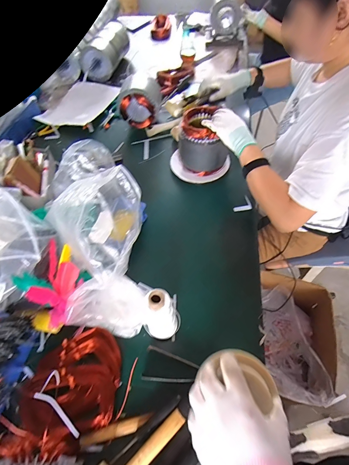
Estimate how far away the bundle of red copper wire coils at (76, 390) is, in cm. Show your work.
Opposite edges: (78, 333), (77, 451)
Real size ≈ 24.2 cm
Size in pixels = √((78 - 77)² + (451 - 333)²) = 118 px
Focal length ≈ 270 px
Distance = focal length · real size / size in pixels = 270 · 24.2 / 118 = 55.4 cm
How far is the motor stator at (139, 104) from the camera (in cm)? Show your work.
Opposite edges: (139, 72), (139, 129)
Real size ≈ 21.5 cm
Size in pixels = 129 - 72 = 57 px
Distance = focal length · real size / size in pixels = 270 · 21.5 / 57 = 101.8 cm
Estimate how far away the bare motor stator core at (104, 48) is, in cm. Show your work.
Opposite edges: (123, 25), (87, 79)
Real size ≈ 31.9 cm
Size in pixels = √((123 - 87)² + (79 - 25)²) = 65 px
Distance = focal length · real size / size in pixels = 270 · 31.9 / 65 = 132.5 cm
